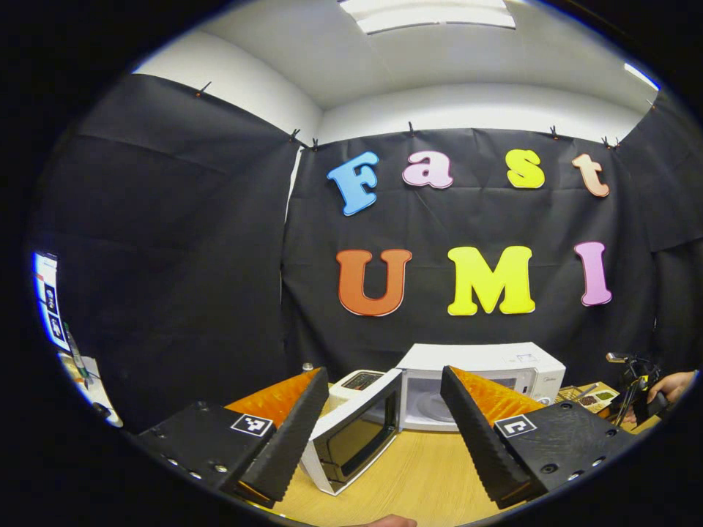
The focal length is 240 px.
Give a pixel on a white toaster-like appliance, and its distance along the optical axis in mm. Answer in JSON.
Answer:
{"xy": [357, 382], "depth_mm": 550}

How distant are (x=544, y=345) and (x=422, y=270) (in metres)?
0.604

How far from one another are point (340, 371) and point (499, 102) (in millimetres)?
1920

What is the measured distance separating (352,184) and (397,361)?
2.979 feet

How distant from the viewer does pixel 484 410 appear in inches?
2.98

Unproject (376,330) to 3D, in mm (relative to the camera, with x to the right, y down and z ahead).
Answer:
(93, 298, 877)

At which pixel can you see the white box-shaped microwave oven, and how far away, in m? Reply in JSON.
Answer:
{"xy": [482, 357], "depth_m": 0.485}

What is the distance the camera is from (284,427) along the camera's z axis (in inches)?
2.91

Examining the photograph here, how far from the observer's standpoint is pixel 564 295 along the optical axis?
0.610m

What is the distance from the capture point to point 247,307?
902 millimetres

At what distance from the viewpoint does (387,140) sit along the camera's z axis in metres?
1.063

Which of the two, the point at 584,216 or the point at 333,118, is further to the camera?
the point at 333,118

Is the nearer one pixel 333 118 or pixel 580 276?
pixel 580 276

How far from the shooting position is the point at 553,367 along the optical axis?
1.024ft

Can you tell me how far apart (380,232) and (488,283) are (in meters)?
0.501

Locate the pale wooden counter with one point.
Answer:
[425, 475]

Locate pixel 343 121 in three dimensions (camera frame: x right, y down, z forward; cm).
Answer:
(-12.5, -130.7, 159.2)

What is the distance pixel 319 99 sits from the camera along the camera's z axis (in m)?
1.748

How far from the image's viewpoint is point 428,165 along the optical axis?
95.5 cm

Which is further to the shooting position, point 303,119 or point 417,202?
point 303,119
